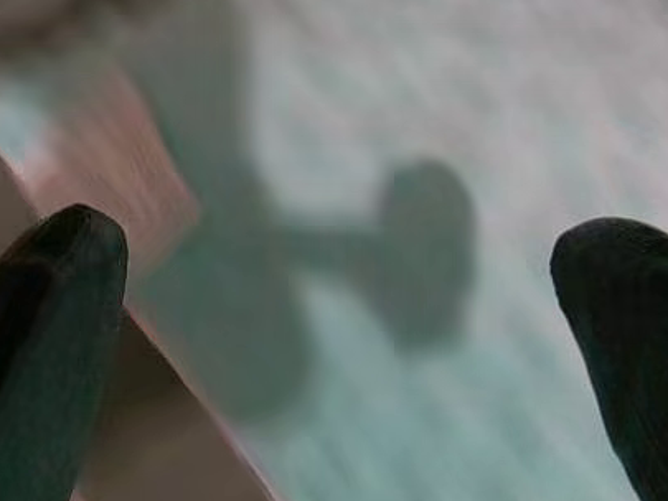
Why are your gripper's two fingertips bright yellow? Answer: They aren't yellow; they're dark, nearly black.
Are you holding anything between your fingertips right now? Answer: No, nothing is held between them.
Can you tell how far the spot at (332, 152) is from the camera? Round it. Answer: roughly 0.19 m
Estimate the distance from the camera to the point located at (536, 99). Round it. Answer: roughly 0.19 m
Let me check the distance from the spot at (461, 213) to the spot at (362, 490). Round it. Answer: roughly 0.08 m
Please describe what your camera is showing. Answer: Two dark gripper fingertips reach in from the left and right edges, with nothing held between them. Behind them is a blurry, pale surface with pinkish and blue-green tints, and a soft dark shadow falls across it. A pinkish patch and a brownish area are on the left side.
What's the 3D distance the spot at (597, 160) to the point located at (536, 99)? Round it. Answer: roughly 0.02 m
